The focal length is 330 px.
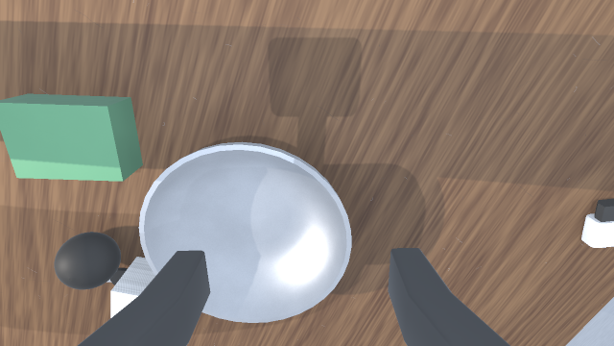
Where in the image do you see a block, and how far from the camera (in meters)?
(71,136), 0.194 meters

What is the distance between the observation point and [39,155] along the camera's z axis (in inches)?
7.81

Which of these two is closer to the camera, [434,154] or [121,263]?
[434,154]

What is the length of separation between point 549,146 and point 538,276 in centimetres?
11.2

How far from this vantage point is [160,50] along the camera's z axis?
0.20 metres

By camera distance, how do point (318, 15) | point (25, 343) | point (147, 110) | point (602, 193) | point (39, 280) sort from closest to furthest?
1. point (318, 15)
2. point (147, 110)
3. point (602, 193)
4. point (39, 280)
5. point (25, 343)

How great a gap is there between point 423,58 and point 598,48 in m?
0.10

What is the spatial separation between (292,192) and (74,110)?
13.8 cm

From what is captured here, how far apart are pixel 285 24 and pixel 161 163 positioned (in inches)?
4.88

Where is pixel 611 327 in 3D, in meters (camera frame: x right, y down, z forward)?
(1.022, 0.517, 1.113)

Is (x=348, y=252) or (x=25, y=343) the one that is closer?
(x=348, y=252)

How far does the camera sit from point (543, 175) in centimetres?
23.0

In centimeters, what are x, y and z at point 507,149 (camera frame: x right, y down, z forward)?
(13.5, -1.6, 22.3)

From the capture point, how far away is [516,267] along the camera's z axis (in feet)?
0.86

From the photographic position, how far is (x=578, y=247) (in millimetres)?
254

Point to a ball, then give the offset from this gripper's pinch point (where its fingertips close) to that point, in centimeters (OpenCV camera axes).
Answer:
[87,260], offset (-14.3, 2.6, 11.3)

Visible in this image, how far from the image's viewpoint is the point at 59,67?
20.4 cm

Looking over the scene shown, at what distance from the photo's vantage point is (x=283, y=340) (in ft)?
0.97

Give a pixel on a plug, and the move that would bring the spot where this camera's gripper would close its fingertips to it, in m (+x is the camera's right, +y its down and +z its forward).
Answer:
[600, 225], offset (0.207, 0.004, 0.124)

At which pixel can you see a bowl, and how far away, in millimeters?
(249, 229), 245 millimeters

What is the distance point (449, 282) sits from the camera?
268 millimetres
